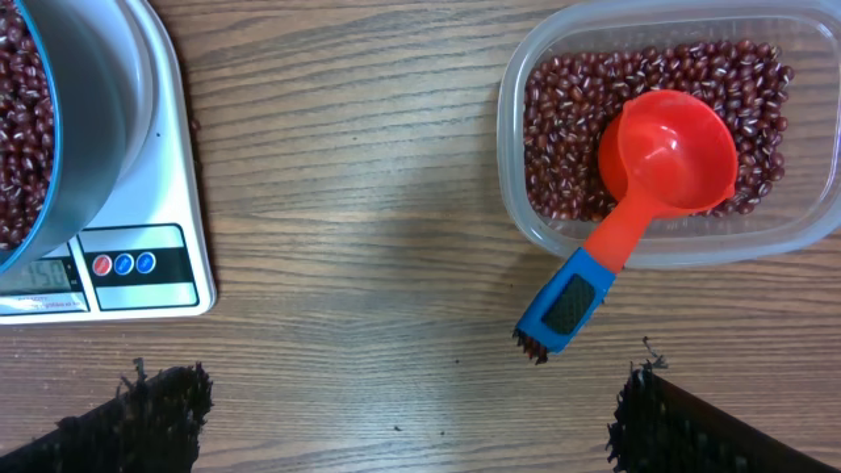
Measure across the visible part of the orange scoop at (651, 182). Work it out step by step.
Physical size ≈ 5.5 cm
Opposite edges: (611, 122), (675, 217)
Size in the image = √((675 − 611)² + (217 − 122)²) = 115 px
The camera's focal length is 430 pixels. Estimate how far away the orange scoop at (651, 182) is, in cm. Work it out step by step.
Distance from the camera = focal length × physical size ÷ size in the image = 430 × 5.5 ÷ 115 = 20.6 cm
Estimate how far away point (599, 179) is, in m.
0.238
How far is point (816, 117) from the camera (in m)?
0.250
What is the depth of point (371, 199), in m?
0.270
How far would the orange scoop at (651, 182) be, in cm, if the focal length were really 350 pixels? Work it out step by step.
Distance from the camera = focal length × physical size ÷ size in the image = 350 × 5.5 ÷ 115 = 16.7 cm
